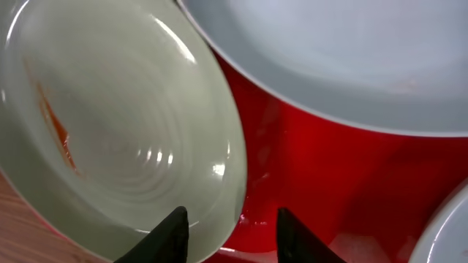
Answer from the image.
Q1. How should the TCP move vertically in its camera image, up or down, to point straight at the top plate at (x=360, y=59)?
Options: up | down
A1. up

Q2. Align with the top plate at (x=360, y=59): left or right?
Options: right | left
A2. right

Q3. If the gripper moves 1 cm in the direction it points, is it still short of the top plate at (x=360, y=59), or not?
Options: No | Yes
A3. Yes

